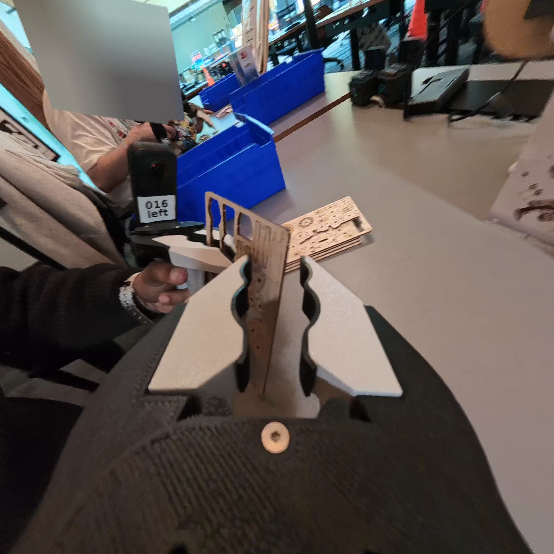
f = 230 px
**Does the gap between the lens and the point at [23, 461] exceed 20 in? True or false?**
False

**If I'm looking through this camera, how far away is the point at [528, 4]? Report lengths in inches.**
~7.2 in

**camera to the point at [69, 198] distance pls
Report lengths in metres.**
~0.807 m

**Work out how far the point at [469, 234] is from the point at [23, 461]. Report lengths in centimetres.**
~49.1 cm

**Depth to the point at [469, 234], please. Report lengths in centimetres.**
~24.8 cm

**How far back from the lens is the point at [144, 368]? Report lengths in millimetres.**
~68 mm

